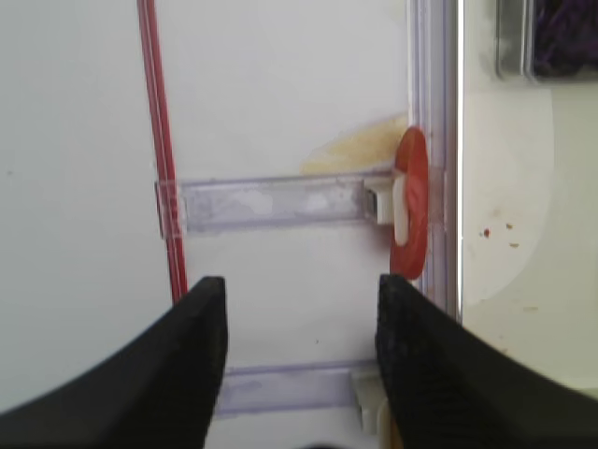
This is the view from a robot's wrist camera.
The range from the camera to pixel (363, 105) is 29.3 cm.
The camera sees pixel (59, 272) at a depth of 31.2 cm.
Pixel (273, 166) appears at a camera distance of 30.0 cm.
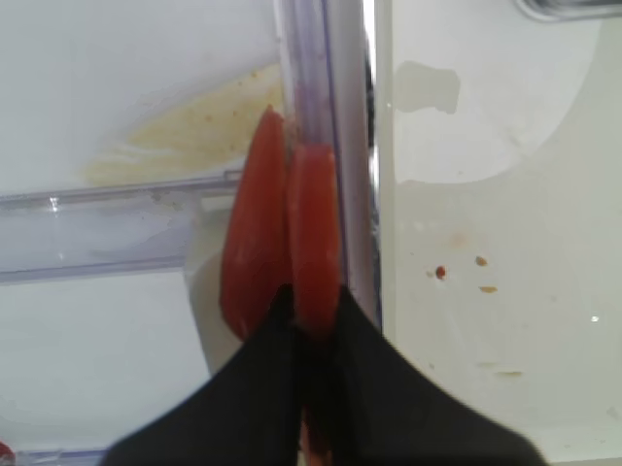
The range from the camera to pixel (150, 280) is 18.3 cm.
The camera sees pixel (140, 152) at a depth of 15.8 cm.
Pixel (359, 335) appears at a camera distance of 9.0 cm.
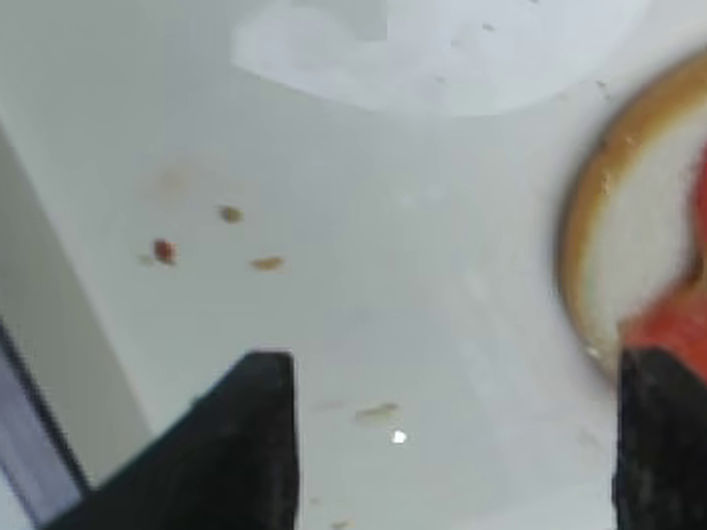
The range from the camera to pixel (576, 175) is 20.8 cm.
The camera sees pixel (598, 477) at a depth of 25.8 cm.
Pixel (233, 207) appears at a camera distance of 19.9 cm.
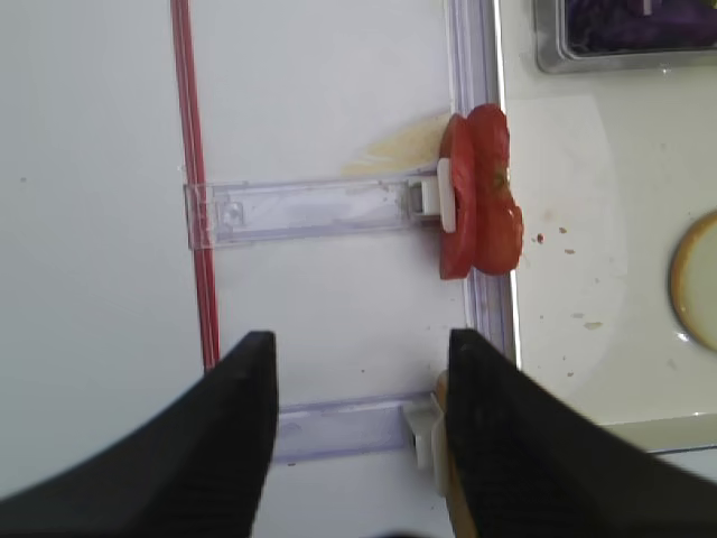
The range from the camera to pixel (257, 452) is 10.0 cm.
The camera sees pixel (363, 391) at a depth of 34.6 cm.
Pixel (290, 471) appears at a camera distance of 34.6 cm.
